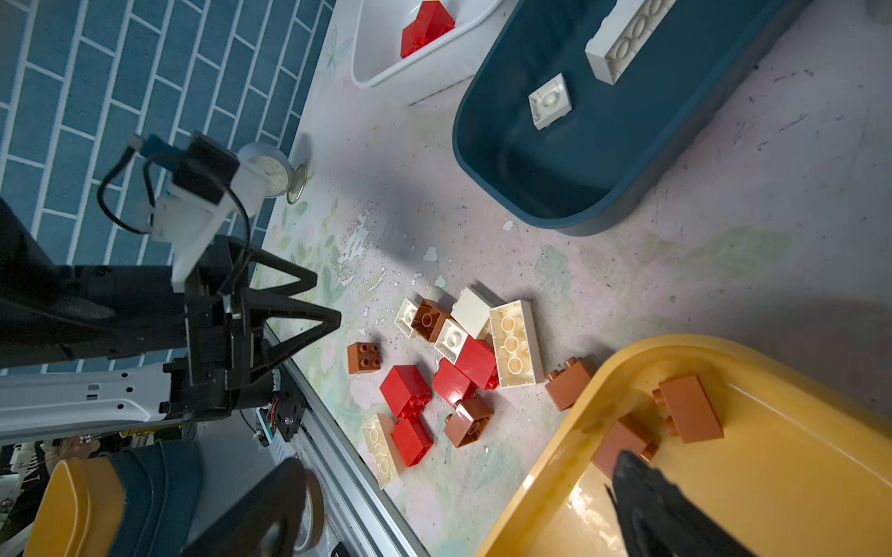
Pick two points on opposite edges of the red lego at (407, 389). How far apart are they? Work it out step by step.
True span ≈ 4.3 cm
Opposite edges: (387, 401), (424, 380)
Apparent span = √((424 - 387)² + (401 - 380)²) = 43 px
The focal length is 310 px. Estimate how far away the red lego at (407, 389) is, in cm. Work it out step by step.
Depth = focal length × true span / apparent span = 310 × 4.3 / 43 = 31.0 cm
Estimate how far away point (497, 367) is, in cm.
26.1
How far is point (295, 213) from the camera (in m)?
0.594
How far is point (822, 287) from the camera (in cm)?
17.3
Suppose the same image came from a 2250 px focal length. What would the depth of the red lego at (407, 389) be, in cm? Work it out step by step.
Depth = focal length × true span / apparent span = 2250 × 4.3 / 43 = 225.0 cm
